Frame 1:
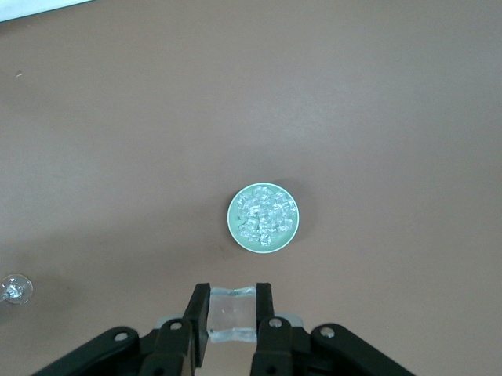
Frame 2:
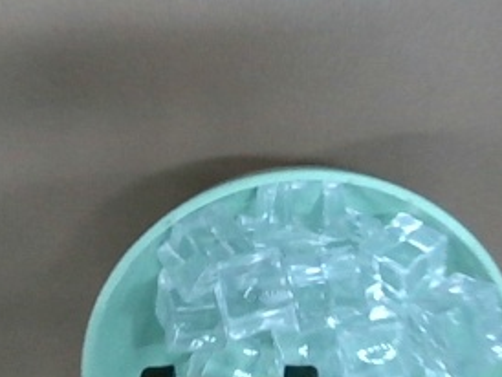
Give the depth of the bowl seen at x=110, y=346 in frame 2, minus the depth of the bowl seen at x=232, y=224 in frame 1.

-14.3 inches

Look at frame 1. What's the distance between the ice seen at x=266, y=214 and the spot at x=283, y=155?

4.8 inches

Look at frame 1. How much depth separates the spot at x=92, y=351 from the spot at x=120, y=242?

21.1 inches

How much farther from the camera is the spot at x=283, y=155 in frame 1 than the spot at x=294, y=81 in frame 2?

14.2 inches

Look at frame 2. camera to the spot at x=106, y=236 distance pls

10.3 inches

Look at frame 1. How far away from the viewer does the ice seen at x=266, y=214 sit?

23.1 inches

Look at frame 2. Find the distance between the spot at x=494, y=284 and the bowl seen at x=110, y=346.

4.6 inches

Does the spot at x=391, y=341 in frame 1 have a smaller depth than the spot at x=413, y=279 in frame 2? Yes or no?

no

